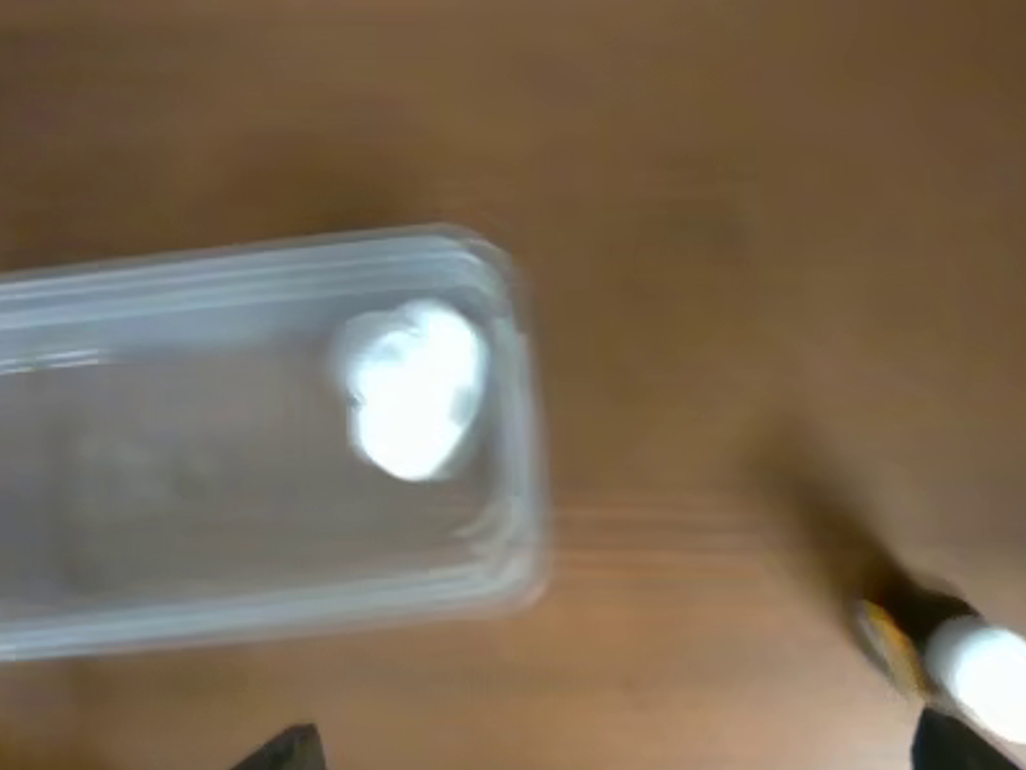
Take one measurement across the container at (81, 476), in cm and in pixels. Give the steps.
Physical size ≈ 18.2 cm
Edge pixels: (122, 264), (162, 642)
Size in the image = √((162 - 122)² + (642 - 264)²) = 380 px
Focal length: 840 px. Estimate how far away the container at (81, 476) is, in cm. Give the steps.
Depth = focal length · physical size / size in the image = 840 · 18.2 / 380 = 40.2 cm
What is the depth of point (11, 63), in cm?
40.3
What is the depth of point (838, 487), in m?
0.390
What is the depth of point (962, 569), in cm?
38.8
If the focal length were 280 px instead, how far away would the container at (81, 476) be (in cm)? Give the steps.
Depth = focal length · physical size / size in the image = 280 · 18.2 / 380 = 13.4 cm
